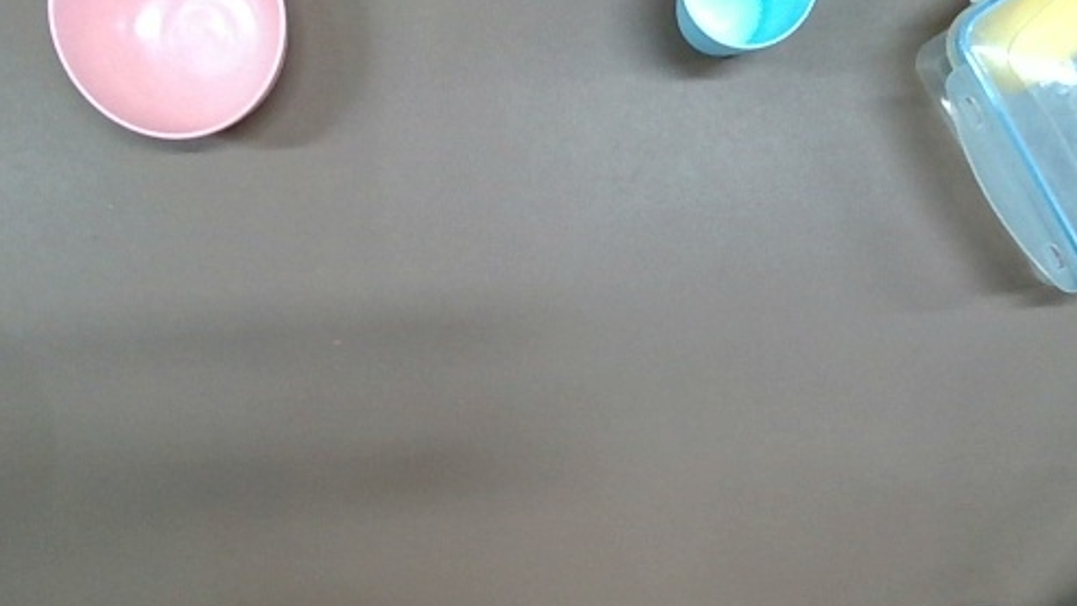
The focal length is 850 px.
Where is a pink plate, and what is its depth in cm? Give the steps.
Pixel: (166, 3)
Endpoints: (49, 15), (284, 15)
Apparent size = 284 - 49 = 235 px
Physical size ≈ 13.4 cm
Distance from the camera = focal length * physical size / apparent size = 850 * 13.4 / 235 = 48.5 cm
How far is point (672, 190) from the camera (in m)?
0.56
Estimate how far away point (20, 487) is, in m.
0.59
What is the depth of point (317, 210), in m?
0.56
